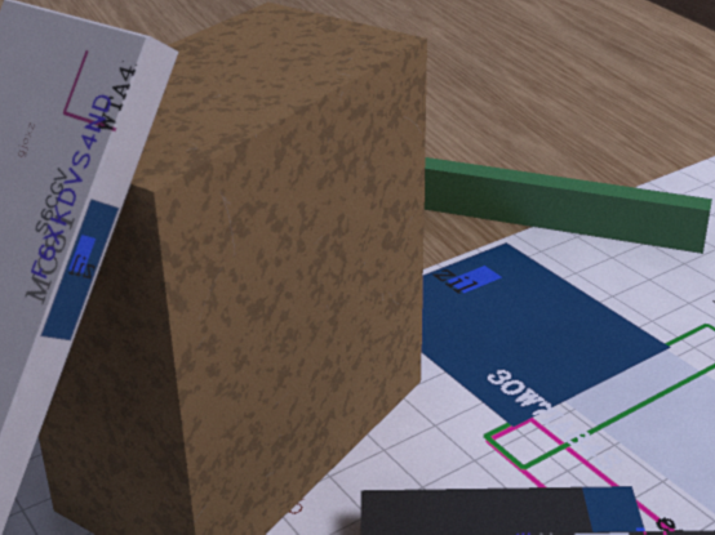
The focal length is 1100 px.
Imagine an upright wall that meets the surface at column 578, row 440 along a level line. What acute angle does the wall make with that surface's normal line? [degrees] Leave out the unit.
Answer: 0
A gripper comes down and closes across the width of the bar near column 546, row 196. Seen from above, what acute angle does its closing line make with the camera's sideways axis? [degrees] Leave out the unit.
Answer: 70
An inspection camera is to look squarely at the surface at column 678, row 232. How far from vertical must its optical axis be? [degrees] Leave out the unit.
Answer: 90
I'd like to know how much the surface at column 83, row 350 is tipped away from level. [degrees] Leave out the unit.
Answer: 90
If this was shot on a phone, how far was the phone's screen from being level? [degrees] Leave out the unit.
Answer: 58
